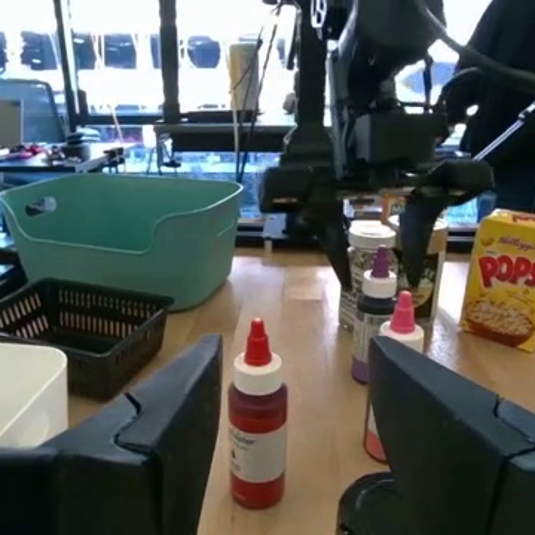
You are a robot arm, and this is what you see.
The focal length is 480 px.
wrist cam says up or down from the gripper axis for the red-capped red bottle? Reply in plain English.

Down, in the image.

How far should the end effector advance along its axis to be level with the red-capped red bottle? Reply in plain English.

Approx. 12.8 cm.

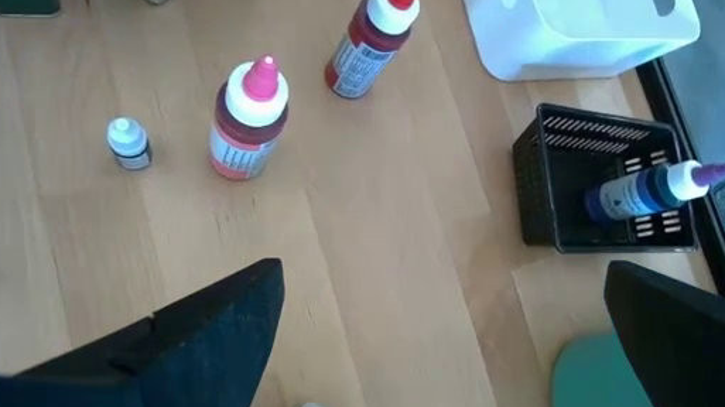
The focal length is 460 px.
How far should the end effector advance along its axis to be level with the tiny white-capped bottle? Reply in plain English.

Approx. 13.6 cm.

